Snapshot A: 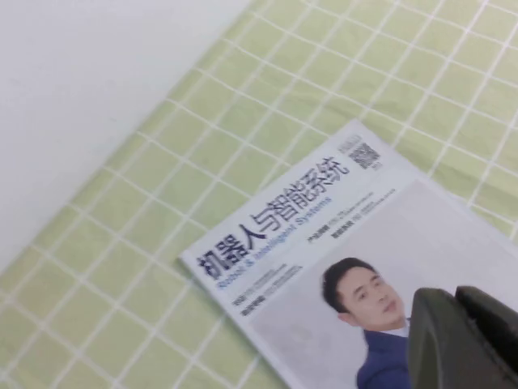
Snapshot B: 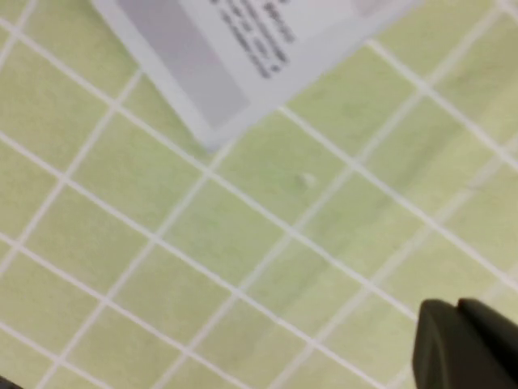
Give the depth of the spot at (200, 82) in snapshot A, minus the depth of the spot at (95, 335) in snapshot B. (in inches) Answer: 11.5
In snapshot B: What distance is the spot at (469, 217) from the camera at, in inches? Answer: 8.9
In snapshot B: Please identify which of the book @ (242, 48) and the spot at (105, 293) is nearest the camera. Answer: book @ (242, 48)
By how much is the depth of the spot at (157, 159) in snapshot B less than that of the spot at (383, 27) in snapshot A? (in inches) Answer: 13.5
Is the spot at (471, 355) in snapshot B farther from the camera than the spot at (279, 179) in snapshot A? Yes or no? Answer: No.
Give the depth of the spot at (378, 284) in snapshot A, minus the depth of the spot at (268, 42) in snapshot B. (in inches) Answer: 8.5
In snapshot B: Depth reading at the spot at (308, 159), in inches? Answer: 8.5
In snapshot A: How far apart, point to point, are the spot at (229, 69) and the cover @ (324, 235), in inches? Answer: 9.1
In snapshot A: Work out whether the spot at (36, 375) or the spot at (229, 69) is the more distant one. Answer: spot at (229, 69)
